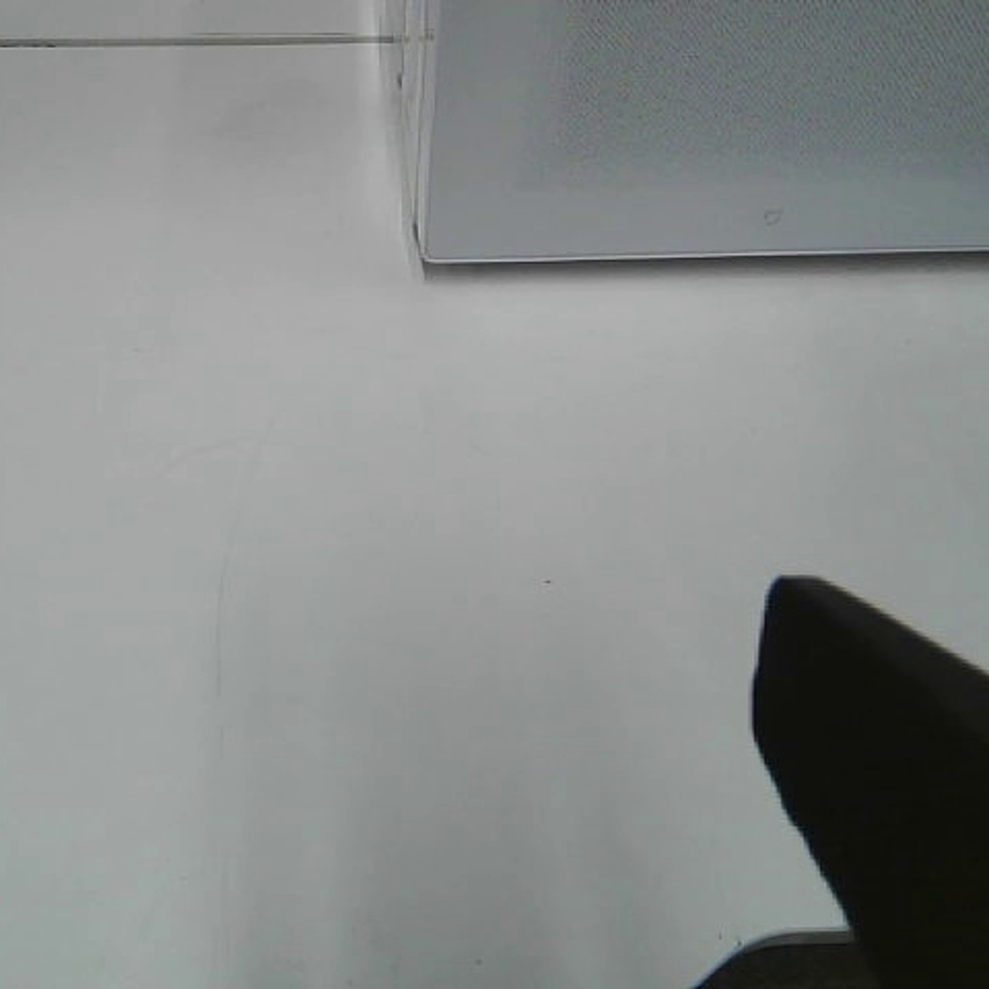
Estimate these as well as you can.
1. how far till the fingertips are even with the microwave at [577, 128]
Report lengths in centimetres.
38.5 centimetres
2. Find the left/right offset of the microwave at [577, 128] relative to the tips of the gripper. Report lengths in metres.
0.103 metres to the right
